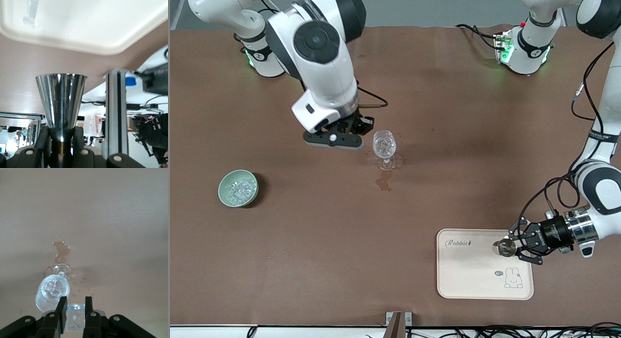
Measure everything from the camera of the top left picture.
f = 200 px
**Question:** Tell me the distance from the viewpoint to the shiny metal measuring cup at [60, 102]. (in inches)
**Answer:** About 5.4 inches.

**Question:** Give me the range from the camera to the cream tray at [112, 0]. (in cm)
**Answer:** About 24.9 centimeters.

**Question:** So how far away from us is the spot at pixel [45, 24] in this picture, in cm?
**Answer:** About 30.8 centimeters.

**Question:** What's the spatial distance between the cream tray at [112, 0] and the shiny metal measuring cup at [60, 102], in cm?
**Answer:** About 17.4 centimeters.

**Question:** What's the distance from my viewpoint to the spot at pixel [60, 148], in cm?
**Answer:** About 14.1 centimeters.

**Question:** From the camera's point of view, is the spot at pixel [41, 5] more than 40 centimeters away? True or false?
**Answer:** False.

